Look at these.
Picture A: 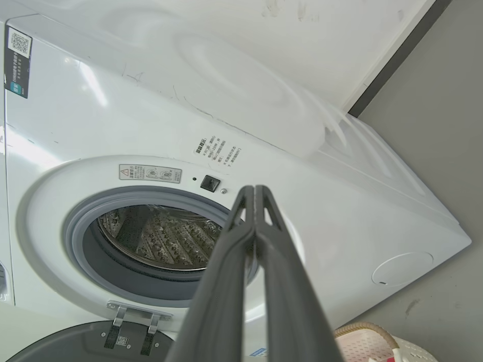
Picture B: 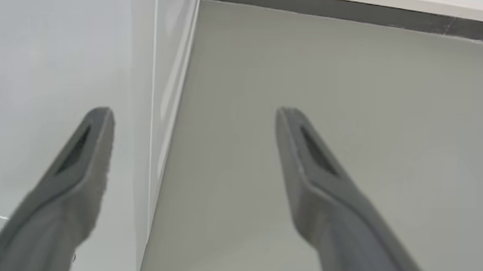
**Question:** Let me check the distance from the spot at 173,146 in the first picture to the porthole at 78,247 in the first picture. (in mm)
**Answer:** About 292 mm, straight-line.

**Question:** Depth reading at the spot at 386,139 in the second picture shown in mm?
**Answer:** The depth is 654 mm.

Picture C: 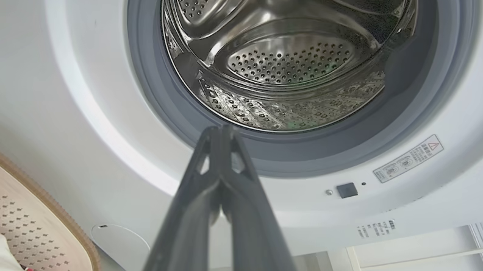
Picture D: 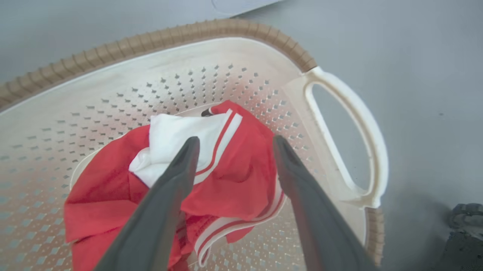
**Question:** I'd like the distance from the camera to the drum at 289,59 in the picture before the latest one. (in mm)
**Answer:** It's roughly 724 mm from the lens.

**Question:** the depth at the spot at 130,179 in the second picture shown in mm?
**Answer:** The spot at 130,179 in the second picture shown sits about 269 mm away.

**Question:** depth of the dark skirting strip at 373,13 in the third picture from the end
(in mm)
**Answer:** Roughly 836 mm from the viewpoint.

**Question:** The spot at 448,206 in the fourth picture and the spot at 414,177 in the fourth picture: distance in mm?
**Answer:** roughly 107 mm

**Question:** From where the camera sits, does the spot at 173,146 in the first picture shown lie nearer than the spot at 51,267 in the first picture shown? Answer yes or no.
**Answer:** Yes.

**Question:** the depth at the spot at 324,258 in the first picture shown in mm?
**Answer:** It's about 431 mm away.

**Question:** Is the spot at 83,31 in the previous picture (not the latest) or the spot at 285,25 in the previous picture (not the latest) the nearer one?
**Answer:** The spot at 83,31 in the previous picture (not the latest) is closer to the camera.

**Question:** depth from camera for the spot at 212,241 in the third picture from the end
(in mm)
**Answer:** The spot at 212,241 in the third picture from the end sits about 503 mm away.

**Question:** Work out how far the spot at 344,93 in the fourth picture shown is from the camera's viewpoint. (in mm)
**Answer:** The depth is 148 mm.

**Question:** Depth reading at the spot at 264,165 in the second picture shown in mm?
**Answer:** It's 588 mm away.

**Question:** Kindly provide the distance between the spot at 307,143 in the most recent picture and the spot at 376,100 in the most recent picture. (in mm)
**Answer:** That's roughly 213 mm.

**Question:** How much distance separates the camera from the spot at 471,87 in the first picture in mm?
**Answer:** Close to 539 mm.

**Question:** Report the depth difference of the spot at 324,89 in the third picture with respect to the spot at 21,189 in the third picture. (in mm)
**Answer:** 381 mm behind.

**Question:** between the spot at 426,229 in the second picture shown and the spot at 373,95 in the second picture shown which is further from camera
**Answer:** The spot at 373,95 in the second picture shown is farther.

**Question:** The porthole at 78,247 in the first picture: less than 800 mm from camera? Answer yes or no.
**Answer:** Yes.

